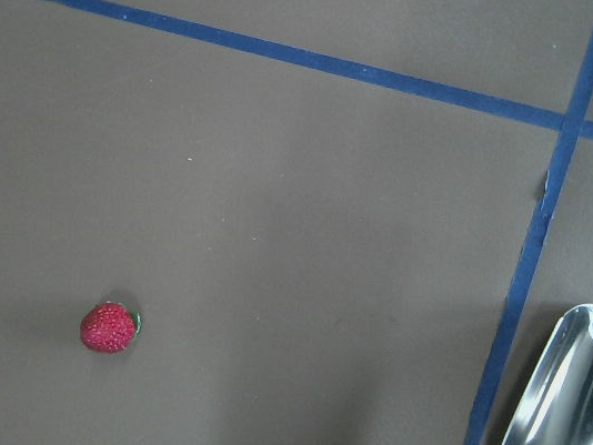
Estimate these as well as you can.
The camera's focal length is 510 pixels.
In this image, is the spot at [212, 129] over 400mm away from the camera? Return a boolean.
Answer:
false
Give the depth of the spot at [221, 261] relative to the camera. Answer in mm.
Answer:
approx. 324mm
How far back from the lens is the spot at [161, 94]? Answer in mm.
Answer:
approx. 334mm
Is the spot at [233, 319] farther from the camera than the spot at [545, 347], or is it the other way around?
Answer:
the spot at [233, 319]
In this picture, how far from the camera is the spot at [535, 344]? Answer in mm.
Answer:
approx. 293mm
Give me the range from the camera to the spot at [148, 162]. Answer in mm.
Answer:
approx. 334mm
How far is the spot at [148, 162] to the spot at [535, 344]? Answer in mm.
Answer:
approx. 260mm
